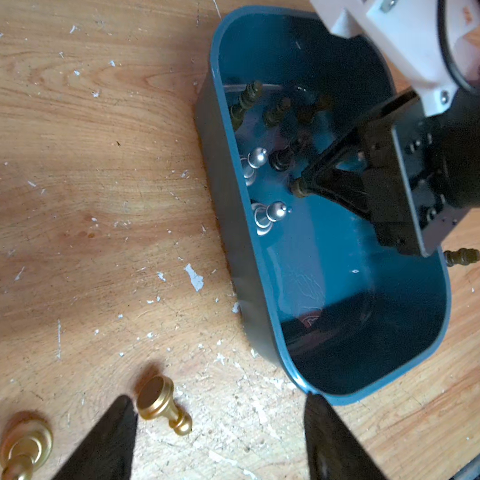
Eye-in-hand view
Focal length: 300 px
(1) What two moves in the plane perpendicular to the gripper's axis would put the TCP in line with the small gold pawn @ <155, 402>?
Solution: 35 mm to the left, 73 mm down
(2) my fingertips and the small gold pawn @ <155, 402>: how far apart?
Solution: 98 mm
